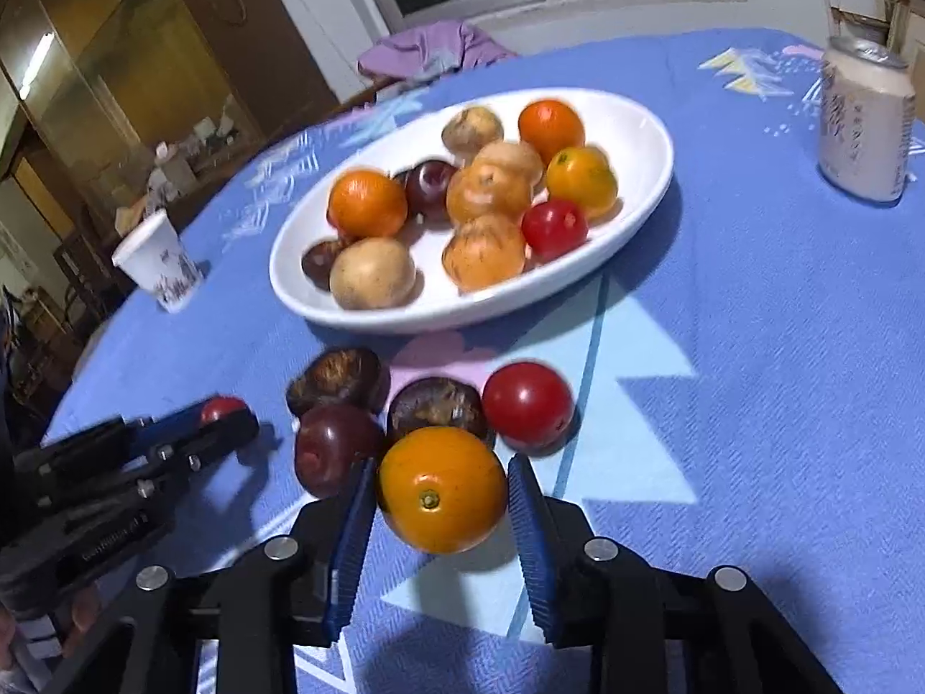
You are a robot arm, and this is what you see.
Work out how far the orange fruit @ 442,485 is from the camera's viewpoint. (Unit: cm) Just the number.
Answer:
10.9
How wide does the tomato @ 526,397 measure, in cm? Just the number.
Answer:
3.2
Which object has the greater depth, the white oval plate or the tomato @ 526,397?
Answer:
white oval plate
How far apart, point to point, are the orange fruit @ 442,485 and the tomato @ 526,397, in cm? Just the number.
Answer:
5.0
